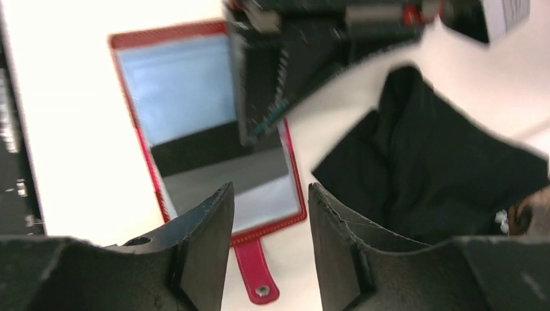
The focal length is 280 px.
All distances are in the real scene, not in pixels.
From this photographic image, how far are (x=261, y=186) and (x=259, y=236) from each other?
39 mm

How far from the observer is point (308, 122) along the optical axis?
0.726 feet

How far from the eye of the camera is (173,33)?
0.180 meters

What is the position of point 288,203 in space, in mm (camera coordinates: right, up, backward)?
(11, -35, -211)

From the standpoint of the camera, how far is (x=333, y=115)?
22.8 centimetres

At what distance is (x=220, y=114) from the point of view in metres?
0.189

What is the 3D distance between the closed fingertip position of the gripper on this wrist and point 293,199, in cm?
6.7

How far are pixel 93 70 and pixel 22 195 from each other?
0.086 m

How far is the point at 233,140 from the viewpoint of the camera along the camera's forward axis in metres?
0.194

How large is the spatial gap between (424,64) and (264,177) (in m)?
0.181

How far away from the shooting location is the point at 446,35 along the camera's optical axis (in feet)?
0.842

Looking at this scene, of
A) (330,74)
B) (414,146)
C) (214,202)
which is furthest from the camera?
(414,146)

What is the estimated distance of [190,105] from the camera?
0.182 metres

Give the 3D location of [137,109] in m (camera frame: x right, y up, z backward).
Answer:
(-0.085, 0.029, -0.175)

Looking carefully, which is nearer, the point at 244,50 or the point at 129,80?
the point at 244,50

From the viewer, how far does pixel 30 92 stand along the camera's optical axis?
163 mm

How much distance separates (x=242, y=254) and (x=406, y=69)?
7.73 inches

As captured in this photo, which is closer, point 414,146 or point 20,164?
point 20,164

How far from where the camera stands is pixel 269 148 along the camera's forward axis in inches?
7.99

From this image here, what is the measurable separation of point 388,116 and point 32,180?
25.4 cm

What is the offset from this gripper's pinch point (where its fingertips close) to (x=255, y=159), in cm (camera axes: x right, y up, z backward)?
(-1.1, 1.4, -5.1)

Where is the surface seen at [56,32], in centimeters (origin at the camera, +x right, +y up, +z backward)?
(-12.8, 7.3, -16.3)

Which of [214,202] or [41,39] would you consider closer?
[214,202]

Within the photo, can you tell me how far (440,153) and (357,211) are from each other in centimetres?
8.6

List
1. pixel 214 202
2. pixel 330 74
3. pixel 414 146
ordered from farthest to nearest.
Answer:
pixel 414 146
pixel 330 74
pixel 214 202

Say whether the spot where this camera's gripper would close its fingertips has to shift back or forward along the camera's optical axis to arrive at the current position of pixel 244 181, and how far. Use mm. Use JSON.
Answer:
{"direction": "forward", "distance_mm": 49}

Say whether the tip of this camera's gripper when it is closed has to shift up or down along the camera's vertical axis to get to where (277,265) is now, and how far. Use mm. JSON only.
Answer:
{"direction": "down", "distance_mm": 72}
